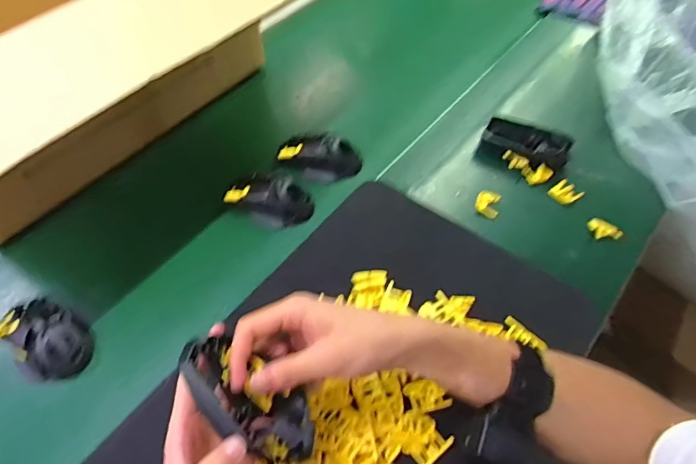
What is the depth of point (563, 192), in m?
0.542
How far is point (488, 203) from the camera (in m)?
0.542
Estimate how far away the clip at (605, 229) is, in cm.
50.8
